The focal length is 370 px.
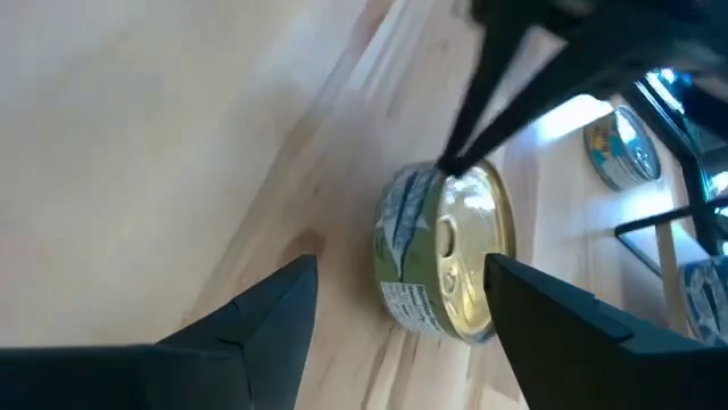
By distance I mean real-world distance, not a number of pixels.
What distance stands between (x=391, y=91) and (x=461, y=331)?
0.161m

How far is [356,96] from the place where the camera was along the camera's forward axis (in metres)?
0.226

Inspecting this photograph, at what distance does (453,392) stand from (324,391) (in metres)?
0.074

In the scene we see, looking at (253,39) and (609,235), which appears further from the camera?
(609,235)

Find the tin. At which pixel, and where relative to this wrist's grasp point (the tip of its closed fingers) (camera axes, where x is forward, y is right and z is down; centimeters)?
[443, 251], offset (4.3, 1.9, 0.0)

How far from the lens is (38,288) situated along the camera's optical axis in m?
0.117

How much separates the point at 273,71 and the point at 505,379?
8.54 inches

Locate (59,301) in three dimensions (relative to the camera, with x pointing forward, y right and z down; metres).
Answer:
(0.119, -0.101, 0.031)

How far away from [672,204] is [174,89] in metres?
0.577

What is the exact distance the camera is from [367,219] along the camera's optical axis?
198mm

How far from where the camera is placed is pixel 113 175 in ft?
0.455

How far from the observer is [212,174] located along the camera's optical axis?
160 millimetres

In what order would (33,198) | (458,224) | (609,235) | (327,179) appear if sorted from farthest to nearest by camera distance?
(609,235)
(327,179)
(458,224)
(33,198)

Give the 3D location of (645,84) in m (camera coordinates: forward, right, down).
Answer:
(0.541, 0.404, -0.180)

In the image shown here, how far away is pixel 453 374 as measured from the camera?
19.4cm

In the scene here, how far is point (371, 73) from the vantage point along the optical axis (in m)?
0.240

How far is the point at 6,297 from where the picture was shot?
0.369 ft

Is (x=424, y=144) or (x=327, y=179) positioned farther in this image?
(x=424, y=144)
